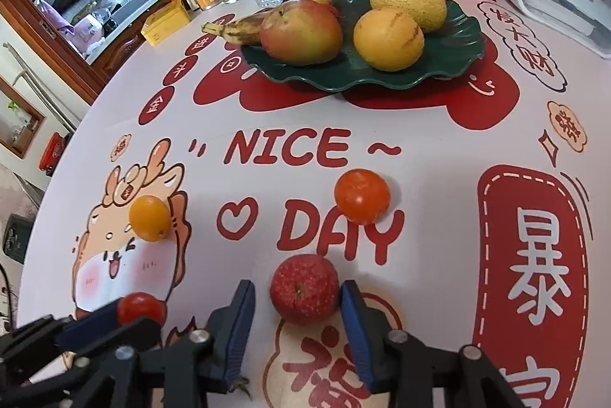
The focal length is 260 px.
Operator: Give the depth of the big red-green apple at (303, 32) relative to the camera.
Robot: Roughly 15.2 cm.
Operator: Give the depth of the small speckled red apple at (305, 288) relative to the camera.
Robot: Roughly 10.7 cm.
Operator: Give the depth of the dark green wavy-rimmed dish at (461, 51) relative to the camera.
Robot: Roughly 14.7 cm.
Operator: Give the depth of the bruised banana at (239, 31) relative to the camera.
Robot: Roughly 18.9 cm.
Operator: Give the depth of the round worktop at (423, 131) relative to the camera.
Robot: Roughly 14.9 cm.
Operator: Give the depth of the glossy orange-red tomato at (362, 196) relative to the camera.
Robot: Roughly 12.2 cm.
